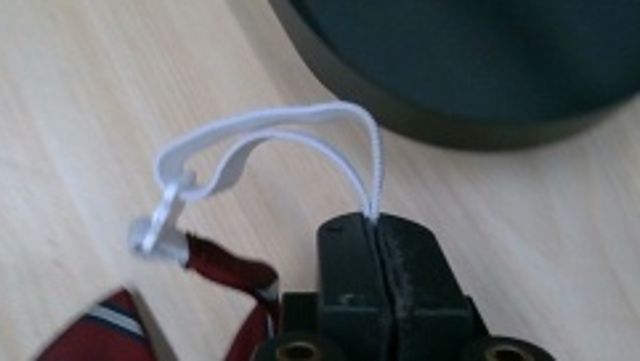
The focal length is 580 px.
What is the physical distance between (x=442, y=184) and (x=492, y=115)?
0.029m

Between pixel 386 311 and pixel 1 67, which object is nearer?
pixel 386 311

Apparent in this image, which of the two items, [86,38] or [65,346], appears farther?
[86,38]

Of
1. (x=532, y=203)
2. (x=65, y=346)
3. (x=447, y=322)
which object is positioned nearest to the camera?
(x=447, y=322)

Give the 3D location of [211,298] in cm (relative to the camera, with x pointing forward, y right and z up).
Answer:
(18.4, -3.5, -3.8)

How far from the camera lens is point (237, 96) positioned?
0.662 ft

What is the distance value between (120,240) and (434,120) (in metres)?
0.108

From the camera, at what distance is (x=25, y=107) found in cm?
20.0

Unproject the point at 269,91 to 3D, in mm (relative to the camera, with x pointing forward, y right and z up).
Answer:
(202, -17, 31)

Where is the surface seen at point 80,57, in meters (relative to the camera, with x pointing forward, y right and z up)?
(0.205, -0.084, 0.043)

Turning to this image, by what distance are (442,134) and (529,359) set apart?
0.120 m

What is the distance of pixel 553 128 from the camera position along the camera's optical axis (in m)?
0.173

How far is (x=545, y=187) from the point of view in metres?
0.195

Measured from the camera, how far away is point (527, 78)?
0.661 ft

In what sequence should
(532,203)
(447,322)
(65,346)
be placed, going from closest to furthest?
(447,322) < (65,346) < (532,203)

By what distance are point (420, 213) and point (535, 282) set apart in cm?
4.3

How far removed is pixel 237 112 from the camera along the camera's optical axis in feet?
0.658

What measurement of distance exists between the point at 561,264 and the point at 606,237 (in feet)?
0.059

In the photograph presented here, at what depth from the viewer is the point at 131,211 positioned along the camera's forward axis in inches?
7.53

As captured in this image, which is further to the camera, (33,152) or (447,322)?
(33,152)

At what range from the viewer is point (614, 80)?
7.94 inches

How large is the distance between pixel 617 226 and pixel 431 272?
5.31 inches

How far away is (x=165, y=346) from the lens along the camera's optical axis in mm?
180
